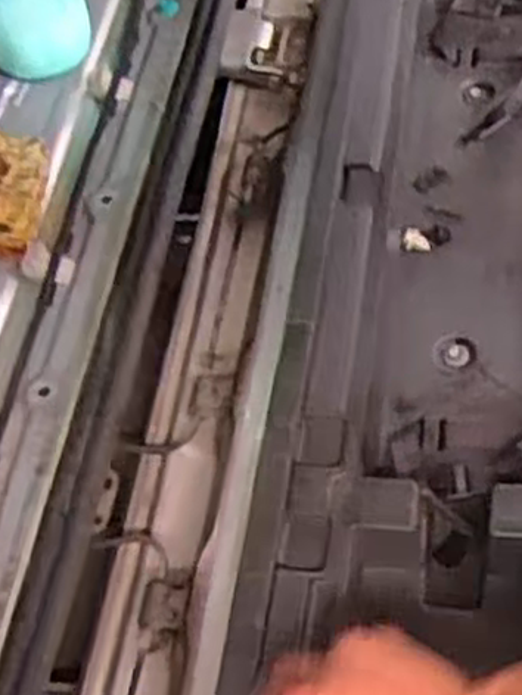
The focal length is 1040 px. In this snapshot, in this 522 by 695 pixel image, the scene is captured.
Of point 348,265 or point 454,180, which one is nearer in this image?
point 348,265

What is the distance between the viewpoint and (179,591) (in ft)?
2.02

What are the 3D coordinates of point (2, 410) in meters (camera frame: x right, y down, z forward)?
(-0.167, 0.041, 0.687)

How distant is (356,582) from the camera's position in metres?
0.60

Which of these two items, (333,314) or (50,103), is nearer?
(333,314)

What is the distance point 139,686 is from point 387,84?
1.610ft

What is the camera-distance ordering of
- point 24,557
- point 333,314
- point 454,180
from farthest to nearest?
point 454,180
point 333,314
point 24,557

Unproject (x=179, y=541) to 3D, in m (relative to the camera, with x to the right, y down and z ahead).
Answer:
(-0.053, 0.127, 0.680)

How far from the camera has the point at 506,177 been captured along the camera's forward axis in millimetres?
793

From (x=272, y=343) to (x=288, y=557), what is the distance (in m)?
0.14

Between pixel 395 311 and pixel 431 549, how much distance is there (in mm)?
175

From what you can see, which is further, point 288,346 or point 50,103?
point 50,103

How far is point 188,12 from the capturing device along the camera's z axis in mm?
888

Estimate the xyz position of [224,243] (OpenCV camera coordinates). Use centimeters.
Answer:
(-2.7, -7.9, 81.5)

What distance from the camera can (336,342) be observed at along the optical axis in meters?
0.69

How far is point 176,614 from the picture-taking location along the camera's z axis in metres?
0.62

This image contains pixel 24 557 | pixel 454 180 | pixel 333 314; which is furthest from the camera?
pixel 454 180

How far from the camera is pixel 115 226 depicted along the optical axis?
0.76 m

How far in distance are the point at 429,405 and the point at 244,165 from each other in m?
0.26

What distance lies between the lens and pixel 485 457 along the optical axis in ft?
2.20

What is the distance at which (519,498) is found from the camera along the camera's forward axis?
0.59 meters

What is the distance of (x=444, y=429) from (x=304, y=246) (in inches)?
6.16

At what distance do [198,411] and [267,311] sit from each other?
0.273 feet
